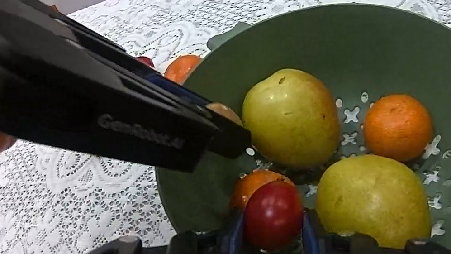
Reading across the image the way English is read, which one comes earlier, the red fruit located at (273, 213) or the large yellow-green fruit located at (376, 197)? The red fruit.
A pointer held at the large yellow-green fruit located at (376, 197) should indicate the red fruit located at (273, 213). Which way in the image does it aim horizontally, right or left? Left.
